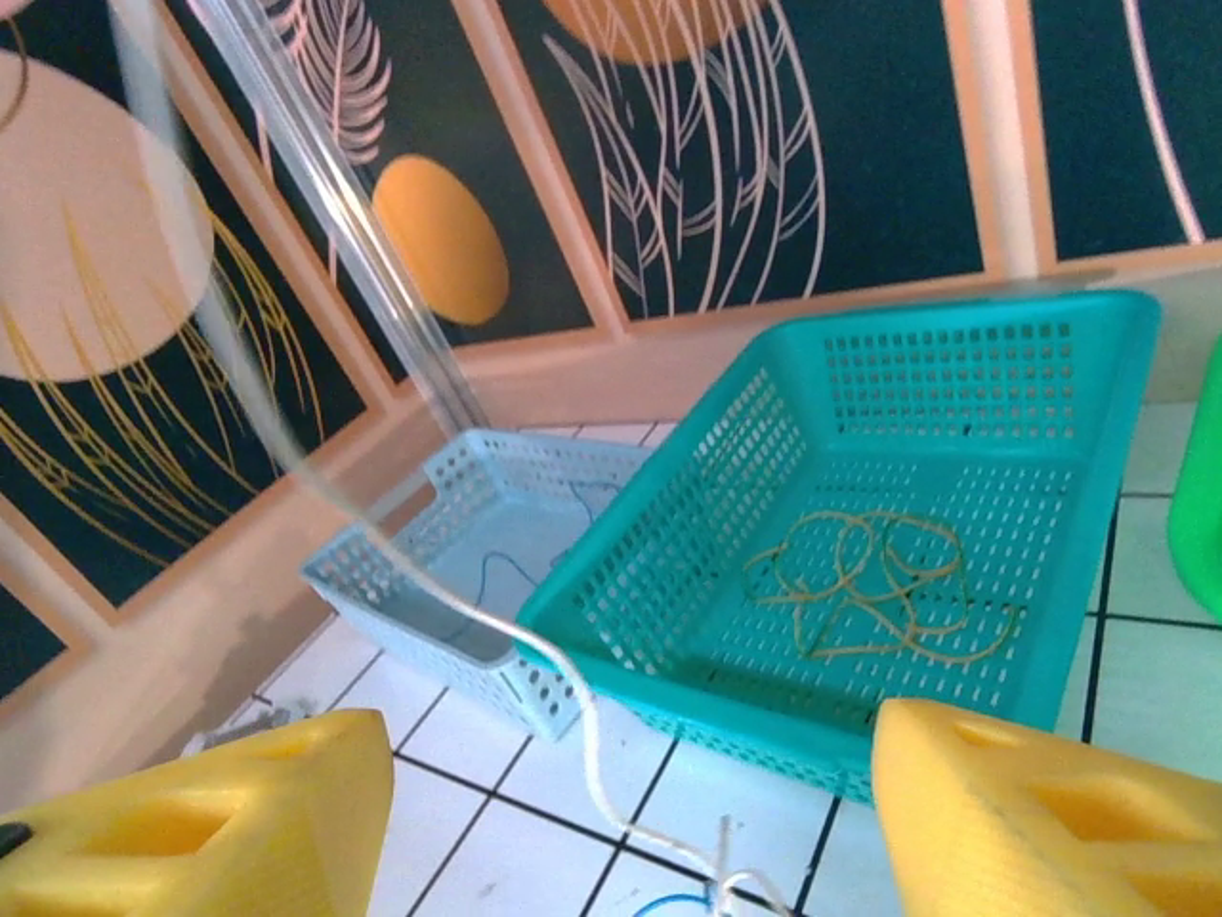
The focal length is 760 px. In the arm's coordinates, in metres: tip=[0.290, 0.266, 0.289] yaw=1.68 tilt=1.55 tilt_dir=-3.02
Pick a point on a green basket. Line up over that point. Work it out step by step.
Green basket: at (1194, 524)
Where the gripper would land: below the image
Offset right in the image ≈ 0.181 m
Offset up in the image ≈ 0.191 m
Image right, in the arm's axes = (cos(yaw), sin(yaw)) = (cos(1.68), sin(1.68)) = (-0.109, 0.994)
Image up, in the arm's axes = (-sin(yaw), cos(yaw)) = (-0.994, -0.109)
Move = offset right × image right + offset up × image up = 0.181 × (-0.109, 0.994) + 0.191 × (-0.994, -0.109) = (-0.210, 0.159) m
Target = tip + move = (0.290, 0.266) + (-0.210, 0.159) = (0.080, 0.425) m
Length of the move = √((-0.210)² + 0.159²) = 0.263 m
Already lined up (within 0.02 m)? 0.263 ≥ 0.02, so no
